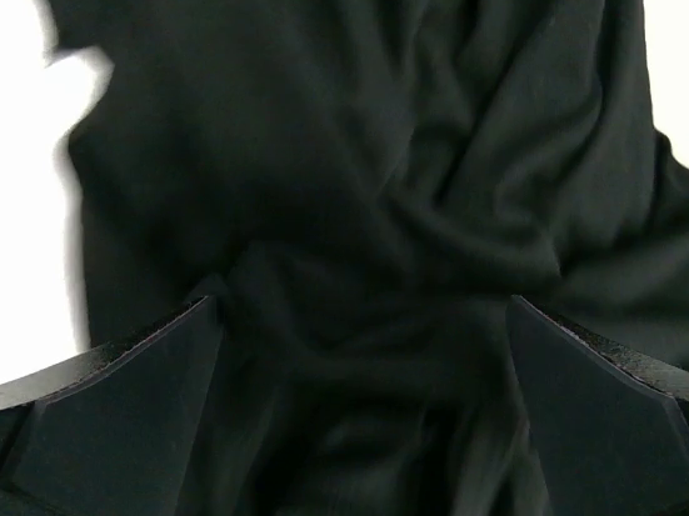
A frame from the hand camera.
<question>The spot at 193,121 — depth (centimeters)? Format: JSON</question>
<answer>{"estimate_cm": 15.0}</answer>
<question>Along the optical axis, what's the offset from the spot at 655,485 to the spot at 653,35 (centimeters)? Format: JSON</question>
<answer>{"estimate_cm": 12.1}</answer>
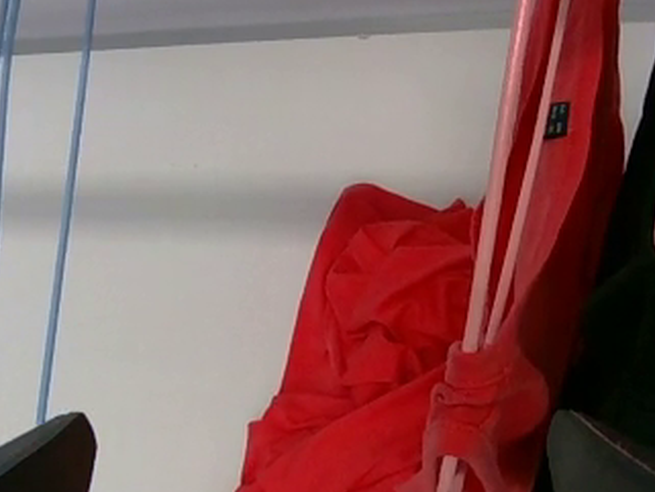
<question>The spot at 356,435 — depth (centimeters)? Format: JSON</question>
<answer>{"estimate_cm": 52.3}</answer>
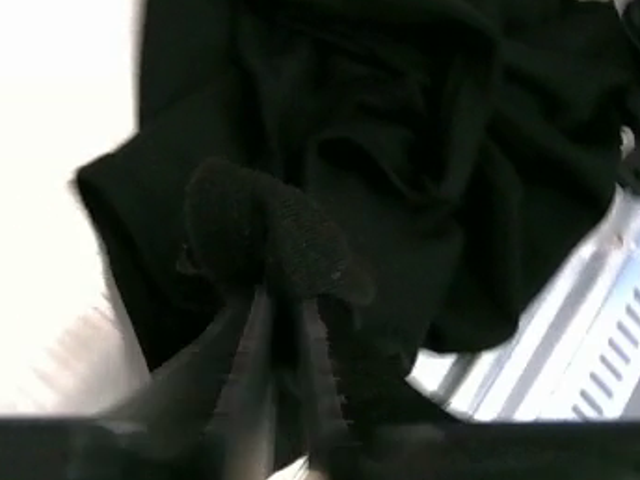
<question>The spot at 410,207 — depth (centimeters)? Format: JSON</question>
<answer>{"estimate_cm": 30.7}</answer>
